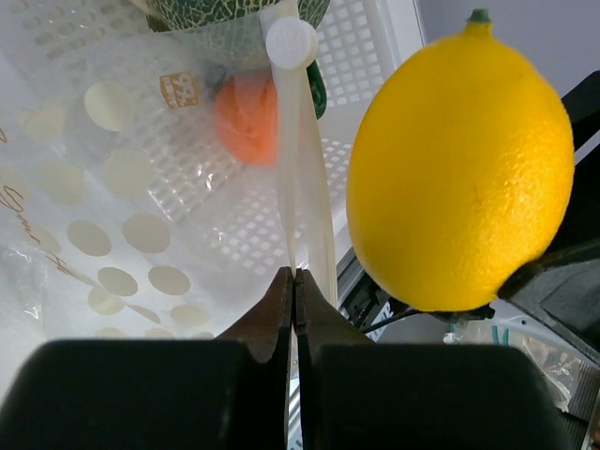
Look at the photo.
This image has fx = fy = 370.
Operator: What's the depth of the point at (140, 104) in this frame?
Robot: 0.273 meters
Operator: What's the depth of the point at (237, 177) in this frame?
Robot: 0.330 meters
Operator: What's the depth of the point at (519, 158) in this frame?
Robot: 0.088 meters
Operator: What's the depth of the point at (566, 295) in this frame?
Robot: 0.111 meters
